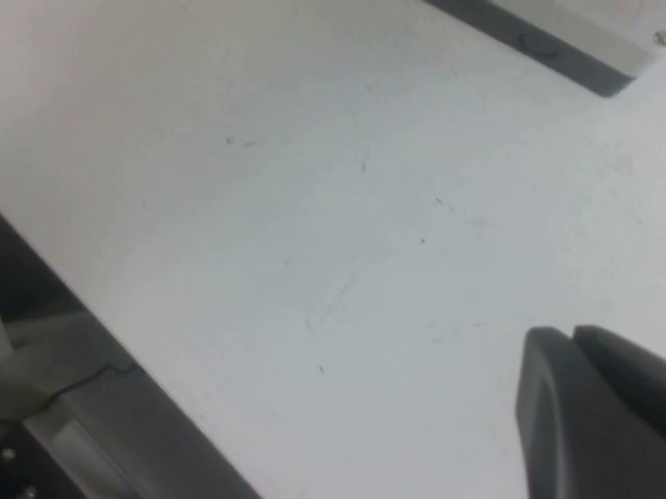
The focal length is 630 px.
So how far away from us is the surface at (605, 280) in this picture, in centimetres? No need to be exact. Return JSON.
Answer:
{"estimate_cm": 35}
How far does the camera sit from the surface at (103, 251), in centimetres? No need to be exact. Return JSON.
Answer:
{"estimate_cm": 37}
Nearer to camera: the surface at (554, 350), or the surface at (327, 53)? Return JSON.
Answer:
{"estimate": "surface at (554, 350)"}
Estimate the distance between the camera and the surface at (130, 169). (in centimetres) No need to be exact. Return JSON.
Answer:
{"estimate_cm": 37}
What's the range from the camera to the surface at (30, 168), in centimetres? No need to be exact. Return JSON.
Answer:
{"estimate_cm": 38}
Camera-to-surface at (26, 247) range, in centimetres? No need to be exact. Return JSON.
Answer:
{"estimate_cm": 37}
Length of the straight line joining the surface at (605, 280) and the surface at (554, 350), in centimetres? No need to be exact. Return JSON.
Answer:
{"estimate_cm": 27}
